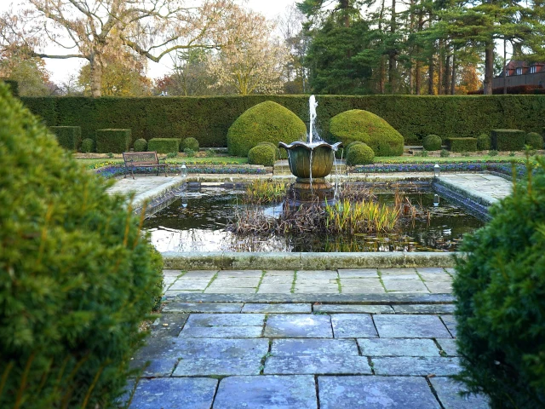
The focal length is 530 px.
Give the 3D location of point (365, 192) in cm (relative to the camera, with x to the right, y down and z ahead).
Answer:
(178, -24, 1009)

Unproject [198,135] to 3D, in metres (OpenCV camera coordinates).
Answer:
(-3.06, -2.86, 22.45)

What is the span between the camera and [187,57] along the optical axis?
113 feet

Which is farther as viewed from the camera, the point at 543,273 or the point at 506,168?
the point at 506,168

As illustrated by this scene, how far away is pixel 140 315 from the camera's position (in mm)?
1966

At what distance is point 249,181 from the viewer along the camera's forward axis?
41.6 feet

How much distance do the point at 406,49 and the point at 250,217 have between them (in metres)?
25.7

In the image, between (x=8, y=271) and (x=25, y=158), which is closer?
(x=8, y=271)

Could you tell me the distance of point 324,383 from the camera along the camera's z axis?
109 inches

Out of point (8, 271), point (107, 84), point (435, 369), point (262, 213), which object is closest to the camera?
point (8, 271)

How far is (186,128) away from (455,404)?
20.7m

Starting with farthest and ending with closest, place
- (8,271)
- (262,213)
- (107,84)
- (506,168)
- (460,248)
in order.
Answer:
1. (107,84)
2. (506,168)
3. (262,213)
4. (460,248)
5. (8,271)

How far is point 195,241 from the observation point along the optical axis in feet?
23.6

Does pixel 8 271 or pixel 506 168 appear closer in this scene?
pixel 8 271

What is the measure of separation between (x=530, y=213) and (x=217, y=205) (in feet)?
27.8

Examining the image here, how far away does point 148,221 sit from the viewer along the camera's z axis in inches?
340

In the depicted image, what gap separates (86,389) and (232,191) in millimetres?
10335

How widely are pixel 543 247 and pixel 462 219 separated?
703 centimetres

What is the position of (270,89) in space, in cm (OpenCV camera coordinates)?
(-12, -710, 3315)

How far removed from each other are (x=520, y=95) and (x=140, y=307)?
2357 cm

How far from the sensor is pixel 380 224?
741 centimetres

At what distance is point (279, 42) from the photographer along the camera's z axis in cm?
3462

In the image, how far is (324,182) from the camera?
9806mm
